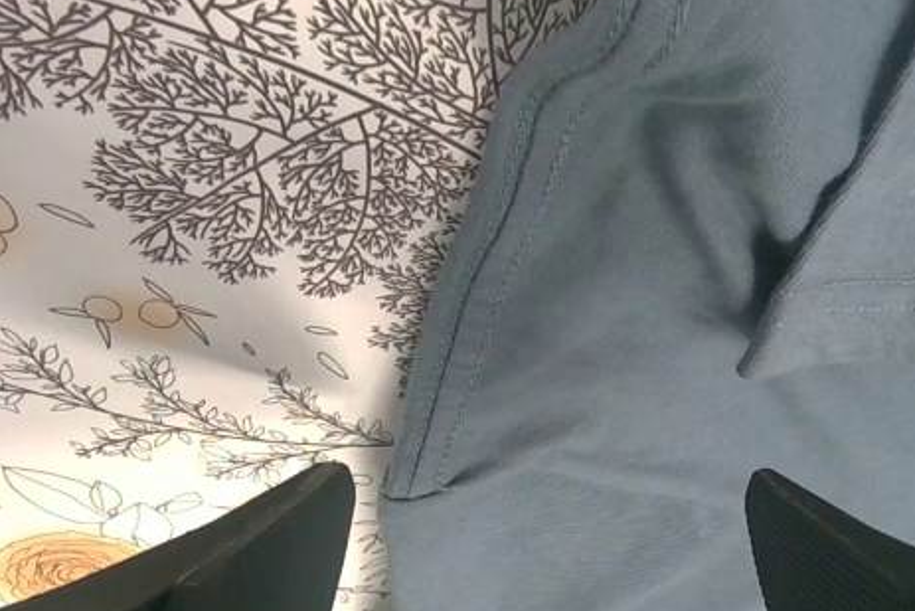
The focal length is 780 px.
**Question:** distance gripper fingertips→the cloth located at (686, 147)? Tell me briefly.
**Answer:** Right now, the cloth located at (686, 147) is 0.07 meters from the gripper tips.

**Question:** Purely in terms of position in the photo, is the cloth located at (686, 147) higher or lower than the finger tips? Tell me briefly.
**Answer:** The cloth located at (686, 147) is higher in the photo.

